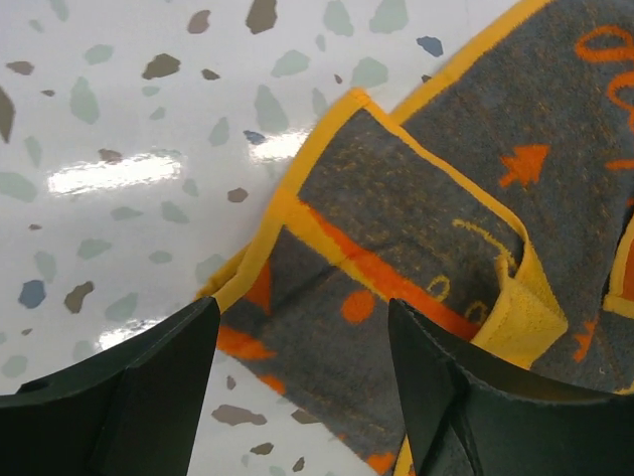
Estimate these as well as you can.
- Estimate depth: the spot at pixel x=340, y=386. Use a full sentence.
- The photo places the spot at pixel x=340, y=386 at a depth of 22.9cm.
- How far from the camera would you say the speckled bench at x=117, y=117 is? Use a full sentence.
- The camera sees the speckled bench at x=117, y=117 at a depth of 19.8cm.
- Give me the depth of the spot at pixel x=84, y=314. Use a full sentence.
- From where the picture was taken, the spot at pixel x=84, y=314 is about 20.8cm away.
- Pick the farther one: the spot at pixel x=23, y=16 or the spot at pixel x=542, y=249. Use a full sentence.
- Of the two, the spot at pixel x=23, y=16 and the spot at pixel x=542, y=249, the farther is the spot at pixel x=542, y=249.
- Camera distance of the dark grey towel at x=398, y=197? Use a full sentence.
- The camera is separated from the dark grey towel at x=398, y=197 by 22.0cm.
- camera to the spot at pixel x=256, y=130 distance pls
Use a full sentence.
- From where the picture was taken, the spot at pixel x=256, y=130 is about 20.7cm away.
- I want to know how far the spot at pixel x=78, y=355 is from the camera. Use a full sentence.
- The depth of the spot at pixel x=78, y=355 is 21.0cm.
